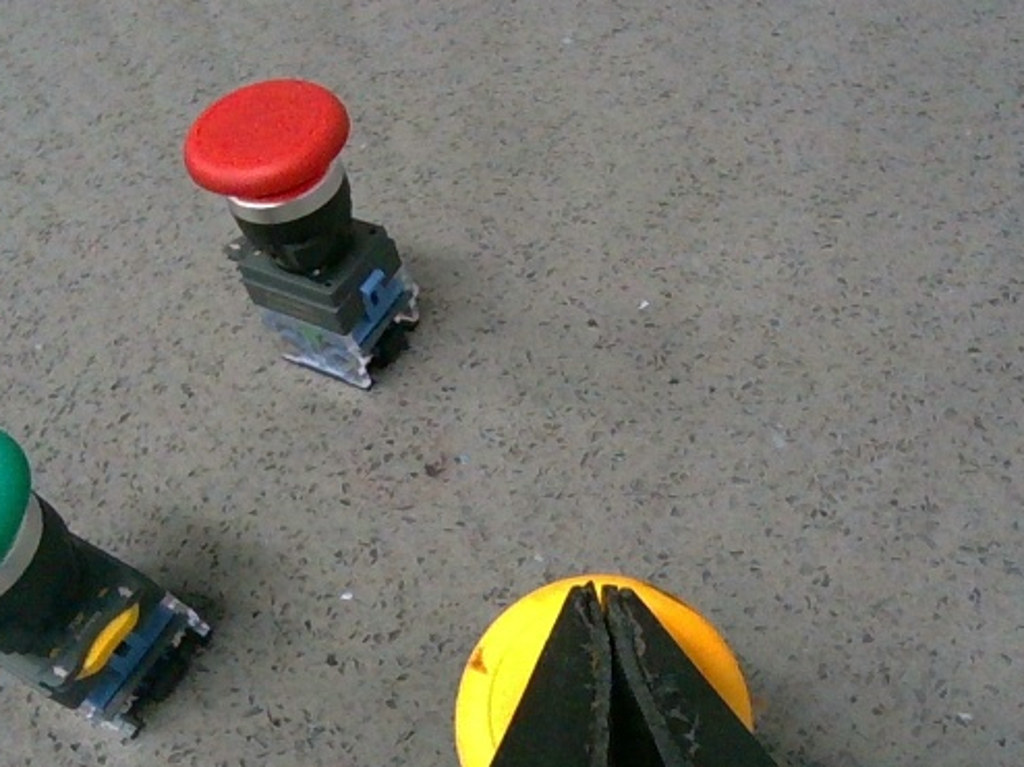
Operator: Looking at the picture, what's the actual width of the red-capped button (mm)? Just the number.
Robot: 36
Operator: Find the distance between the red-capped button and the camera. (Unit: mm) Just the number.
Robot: 183
